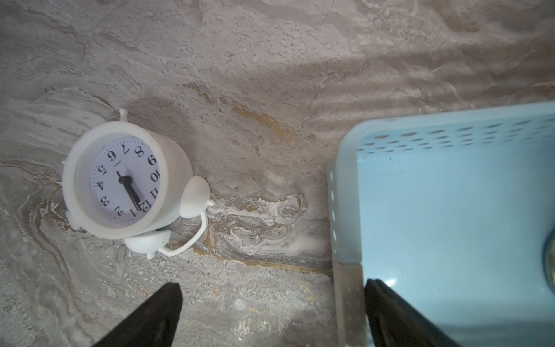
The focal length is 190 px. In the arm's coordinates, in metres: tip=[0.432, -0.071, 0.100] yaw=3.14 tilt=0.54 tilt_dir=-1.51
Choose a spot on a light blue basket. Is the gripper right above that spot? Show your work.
Light blue basket: at (442, 184)
Where the gripper would land: (276, 241)
Error right in the picture ~ 0.147 m
Error up in the picture ~ 0.048 m
Picture right, in the arm's axes = (cos(yaw), sin(yaw)) = (cos(3.14), sin(3.14)) = (-1.000, 0.002)
Picture up, in the arm's axes = (-sin(yaw), cos(yaw)) = (-0.002, -1.000)
Move = error right * picture right + error up * picture up = 0.147 * (-1.000, 0.002) + 0.048 * (-0.002, -1.000) = (-0.147, -0.048) m
Goal = tip + move = (0.432, -0.071) + (-0.147, -0.048) = (0.285, -0.119) m
Distance to move = sqrt((-0.147)**2 + (-0.048)**2) = 0.155 m
Lined up (within 0.02 m)? 0.155 >= 0.02, so no
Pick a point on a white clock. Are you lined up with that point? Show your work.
White clock: at (130, 184)
Where the gripper would land: (276, 241)
Error right in the picture ~ -0.118 m
Error up in the picture ~ 0.050 m
Picture right, in the arm's axes = (cos(yaw), sin(yaw)) = (cos(3.14), sin(3.14)) = (-1.000, 0.002)
Picture up, in the arm's axes = (-sin(yaw), cos(yaw)) = (-0.002, -1.000)
Move = error right * picture right + error up * picture up = -0.118 * (-1.000, 0.002) + 0.050 * (-0.002, -1.000) = (0.118, -0.050) m
Goal = tip + move = (0.432, -0.071) + (0.118, -0.050) = (0.550, -0.121) m
Distance to move = sqrt(0.118**2 + (-0.050)**2) = 0.128 m
Lined up (within 0.02 m)? 0.128 >= 0.02, so no
